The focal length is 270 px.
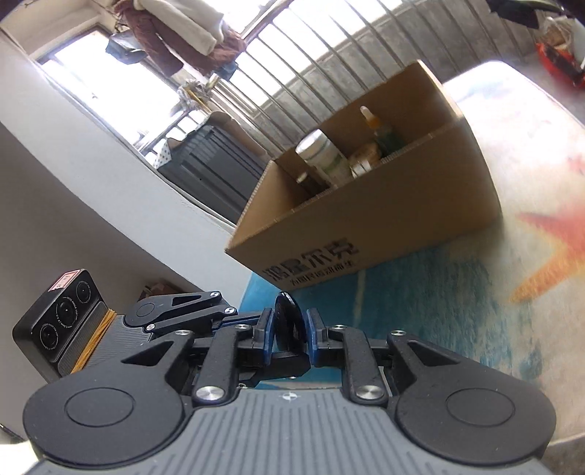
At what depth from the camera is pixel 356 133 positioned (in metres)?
0.395

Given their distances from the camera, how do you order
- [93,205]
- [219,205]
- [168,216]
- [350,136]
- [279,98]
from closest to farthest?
[350,136], [93,205], [168,216], [219,205], [279,98]

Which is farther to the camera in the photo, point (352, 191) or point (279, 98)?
point (279, 98)

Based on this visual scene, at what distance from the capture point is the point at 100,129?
2.684 ft

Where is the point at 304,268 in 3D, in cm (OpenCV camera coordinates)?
(1.7, 2.6, 34.0)

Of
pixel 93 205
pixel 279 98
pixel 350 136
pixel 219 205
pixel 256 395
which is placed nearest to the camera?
pixel 256 395

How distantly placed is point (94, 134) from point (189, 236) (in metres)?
0.606

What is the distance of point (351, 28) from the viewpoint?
1.246 meters

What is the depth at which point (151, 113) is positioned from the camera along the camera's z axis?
1678 millimetres

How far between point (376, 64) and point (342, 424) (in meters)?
1.893

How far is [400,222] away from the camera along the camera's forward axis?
0.791 ft

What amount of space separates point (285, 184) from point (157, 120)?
1795 mm

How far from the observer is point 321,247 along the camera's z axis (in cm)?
29.9

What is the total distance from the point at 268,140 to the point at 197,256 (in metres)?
1.383

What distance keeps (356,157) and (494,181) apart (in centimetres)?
22.0

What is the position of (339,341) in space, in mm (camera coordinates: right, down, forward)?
(17, 33, 90)

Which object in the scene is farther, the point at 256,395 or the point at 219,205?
the point at 219,205

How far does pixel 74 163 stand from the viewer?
72.8 centimetres

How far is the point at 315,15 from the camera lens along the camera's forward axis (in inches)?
48.47

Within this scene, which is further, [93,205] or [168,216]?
[168,216]

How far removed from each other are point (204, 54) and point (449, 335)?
139.7cm

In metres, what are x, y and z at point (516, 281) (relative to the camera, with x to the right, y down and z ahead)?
(0.181, 0.027, 0.161)

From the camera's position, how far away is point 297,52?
57.64 inches
